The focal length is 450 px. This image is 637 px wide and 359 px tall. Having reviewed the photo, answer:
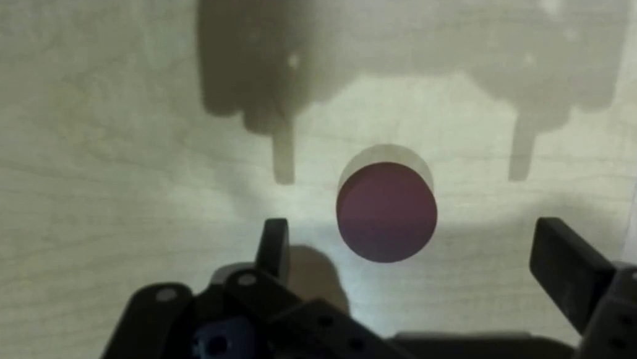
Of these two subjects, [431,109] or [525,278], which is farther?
[525,278]

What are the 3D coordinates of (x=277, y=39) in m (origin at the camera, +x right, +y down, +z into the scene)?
(-0.015, -0.051, 0.169)

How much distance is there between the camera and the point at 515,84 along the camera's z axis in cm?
17.4

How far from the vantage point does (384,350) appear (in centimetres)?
8.2

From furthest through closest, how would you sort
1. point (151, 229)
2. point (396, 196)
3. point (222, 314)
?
point (151, 229), point (396, 196), point (222, 314)

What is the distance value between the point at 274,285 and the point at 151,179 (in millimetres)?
94

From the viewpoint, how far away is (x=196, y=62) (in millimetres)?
171

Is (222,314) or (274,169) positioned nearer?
(222,314)

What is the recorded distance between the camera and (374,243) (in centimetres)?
17.4

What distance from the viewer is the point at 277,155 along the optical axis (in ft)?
0.59

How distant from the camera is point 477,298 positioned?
20.1 centimetres

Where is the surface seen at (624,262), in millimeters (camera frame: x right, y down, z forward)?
(135, 36, 197)

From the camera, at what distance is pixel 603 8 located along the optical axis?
167 millimetres

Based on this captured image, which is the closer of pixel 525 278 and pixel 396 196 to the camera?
pixel 396 196

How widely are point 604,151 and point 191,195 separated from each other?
16.9 centimetres

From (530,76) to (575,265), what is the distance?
78mm

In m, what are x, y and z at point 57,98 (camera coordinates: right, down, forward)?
(-0.098, -0.031, 0.174)

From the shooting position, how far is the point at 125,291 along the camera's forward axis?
198 mm

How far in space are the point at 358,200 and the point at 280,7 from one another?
0.08 meters

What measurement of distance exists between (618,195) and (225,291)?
16.9 centimetres

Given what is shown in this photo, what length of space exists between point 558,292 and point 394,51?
10.0 cm

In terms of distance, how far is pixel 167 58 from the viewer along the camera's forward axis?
17.0cm

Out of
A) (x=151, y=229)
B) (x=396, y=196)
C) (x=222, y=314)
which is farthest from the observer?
(x=151, y=229)
